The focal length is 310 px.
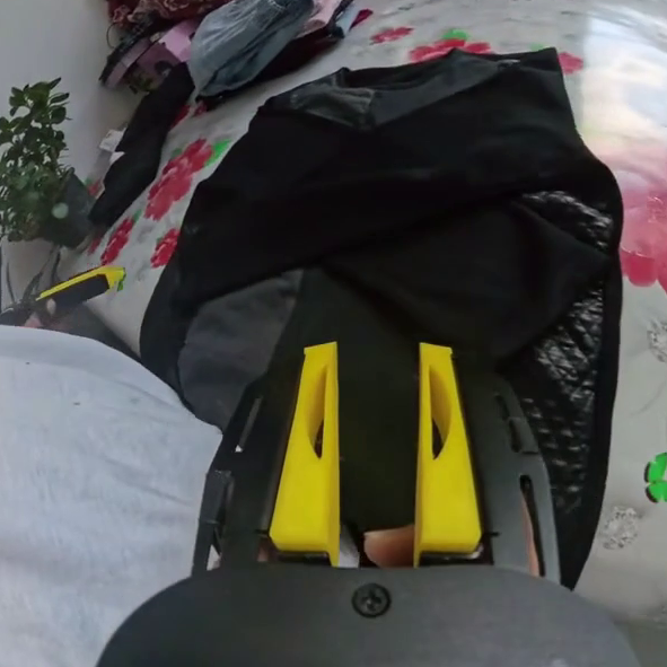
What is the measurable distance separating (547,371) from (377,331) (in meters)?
0.179

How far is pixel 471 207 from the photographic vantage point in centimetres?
33.2

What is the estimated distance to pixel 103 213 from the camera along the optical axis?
0.885m

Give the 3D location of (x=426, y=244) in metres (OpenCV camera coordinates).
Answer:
(0.105, -0.104, 0.347)

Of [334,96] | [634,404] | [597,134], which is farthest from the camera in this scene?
[334,96]

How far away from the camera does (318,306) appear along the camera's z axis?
0.384m

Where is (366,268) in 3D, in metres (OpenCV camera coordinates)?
(0.038, -0.078, 0.371)

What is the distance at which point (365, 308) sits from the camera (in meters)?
0.356

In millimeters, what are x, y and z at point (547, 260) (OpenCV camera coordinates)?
(215, -78, 270)

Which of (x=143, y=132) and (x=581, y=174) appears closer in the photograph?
(x=581, y=174)

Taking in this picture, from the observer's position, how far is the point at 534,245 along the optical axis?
281 mm

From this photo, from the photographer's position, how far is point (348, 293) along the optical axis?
37.1 centimetres

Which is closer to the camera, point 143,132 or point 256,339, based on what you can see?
point 256,339

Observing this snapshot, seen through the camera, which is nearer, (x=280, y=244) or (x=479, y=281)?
(x=479, y=281)

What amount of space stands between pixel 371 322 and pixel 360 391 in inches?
3.03

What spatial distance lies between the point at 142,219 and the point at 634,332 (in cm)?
104.8

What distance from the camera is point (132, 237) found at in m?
0.766

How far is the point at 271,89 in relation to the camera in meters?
0.692

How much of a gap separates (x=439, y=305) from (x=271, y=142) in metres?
0.467

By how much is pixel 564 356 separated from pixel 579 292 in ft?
0.221

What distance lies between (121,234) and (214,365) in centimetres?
72.0

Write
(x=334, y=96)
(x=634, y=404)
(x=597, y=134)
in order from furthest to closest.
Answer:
(x=334, y=96)
(x=597, y=134)
(x=634, y=404)

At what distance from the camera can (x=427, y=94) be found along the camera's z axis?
1.412ft
